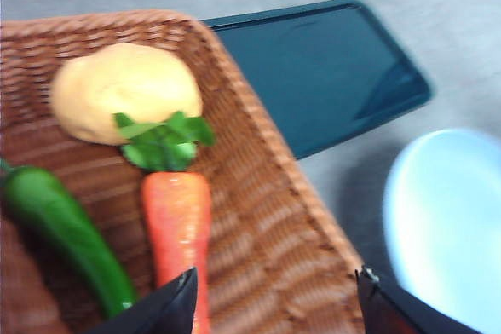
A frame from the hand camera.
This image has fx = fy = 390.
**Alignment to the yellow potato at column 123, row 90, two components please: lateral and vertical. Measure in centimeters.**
left by 9.5, up by 5.2

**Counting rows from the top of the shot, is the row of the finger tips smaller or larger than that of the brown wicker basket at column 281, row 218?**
Larger.

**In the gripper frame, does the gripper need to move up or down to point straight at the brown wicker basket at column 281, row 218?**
down

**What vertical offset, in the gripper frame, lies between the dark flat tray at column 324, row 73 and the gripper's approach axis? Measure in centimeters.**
up by 5.5

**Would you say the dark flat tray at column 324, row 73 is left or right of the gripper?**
right

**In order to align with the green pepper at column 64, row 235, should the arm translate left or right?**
left

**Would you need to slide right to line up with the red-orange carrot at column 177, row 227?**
No.

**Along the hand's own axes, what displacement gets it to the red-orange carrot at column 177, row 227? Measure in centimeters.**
left by 6.2, down by 2.7, forward by 10.3

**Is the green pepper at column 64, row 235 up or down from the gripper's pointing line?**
down

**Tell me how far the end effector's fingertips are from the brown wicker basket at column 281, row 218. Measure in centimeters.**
13.9

